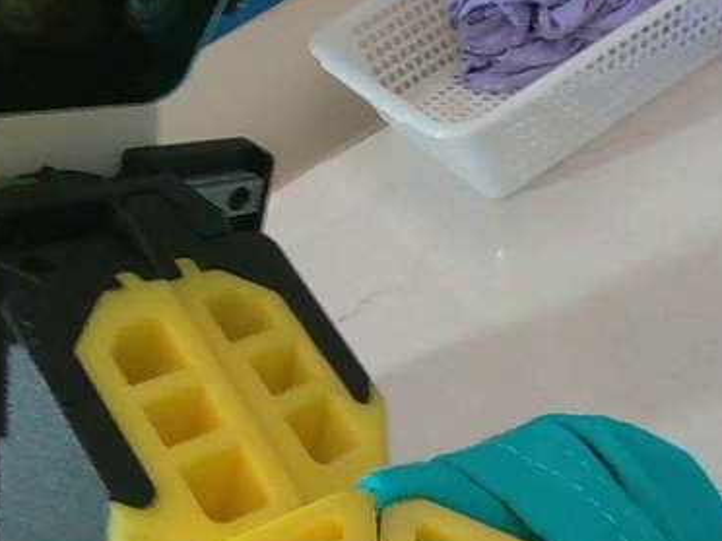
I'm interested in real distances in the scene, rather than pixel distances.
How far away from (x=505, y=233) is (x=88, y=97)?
48.0 centimetres

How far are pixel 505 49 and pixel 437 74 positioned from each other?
0.258 ft

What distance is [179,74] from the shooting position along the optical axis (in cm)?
12.6

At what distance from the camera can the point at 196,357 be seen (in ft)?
0.38

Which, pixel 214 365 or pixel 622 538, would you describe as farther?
pixel 214 365

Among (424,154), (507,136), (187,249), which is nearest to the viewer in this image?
(187,249)

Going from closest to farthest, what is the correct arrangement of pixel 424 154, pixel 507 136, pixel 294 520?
pixel 294 520
pixel 507 136
pixel 424 154

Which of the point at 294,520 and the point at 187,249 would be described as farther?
the point at 187,249

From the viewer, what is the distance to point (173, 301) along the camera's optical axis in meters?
0.12

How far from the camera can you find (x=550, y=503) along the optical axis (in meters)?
0.09

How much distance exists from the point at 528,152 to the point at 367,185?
16.4cm

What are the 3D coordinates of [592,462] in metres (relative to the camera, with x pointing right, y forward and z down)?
(0.030, 0.100, 0.025)

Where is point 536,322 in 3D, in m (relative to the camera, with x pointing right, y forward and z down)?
(0.117, 0.507, 0.035)

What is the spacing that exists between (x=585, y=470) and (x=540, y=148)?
500 millimetres

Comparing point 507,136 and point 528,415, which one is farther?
point 507,136

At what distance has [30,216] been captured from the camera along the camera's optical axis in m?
0.12

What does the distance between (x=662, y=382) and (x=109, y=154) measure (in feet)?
1.25

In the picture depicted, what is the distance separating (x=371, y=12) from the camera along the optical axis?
2.281 ft

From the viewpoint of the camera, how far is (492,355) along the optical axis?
501 mm

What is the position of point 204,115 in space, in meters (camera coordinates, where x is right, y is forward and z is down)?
(-0.149, 0.732, -0.149)

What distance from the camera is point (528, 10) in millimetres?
663

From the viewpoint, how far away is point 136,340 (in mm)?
117

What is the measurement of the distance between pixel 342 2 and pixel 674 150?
1.146 feet
